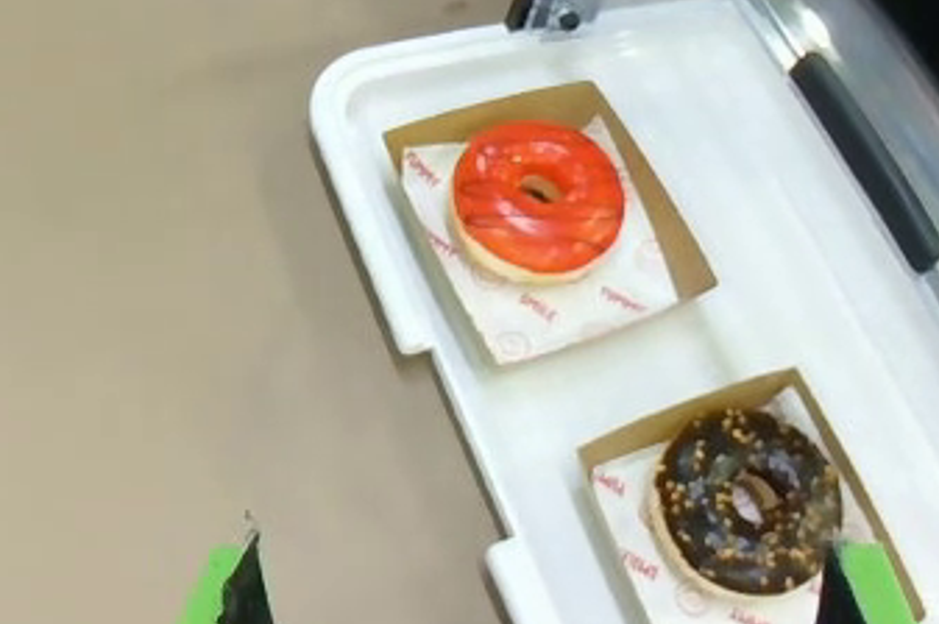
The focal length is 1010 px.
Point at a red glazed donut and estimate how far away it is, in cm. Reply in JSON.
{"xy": [536, 188], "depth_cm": 51.0}
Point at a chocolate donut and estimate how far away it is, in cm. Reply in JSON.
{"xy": [748, 502], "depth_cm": 45.0}
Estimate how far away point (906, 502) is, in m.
0.501
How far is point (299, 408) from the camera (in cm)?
46.4
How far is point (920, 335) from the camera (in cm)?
54.8
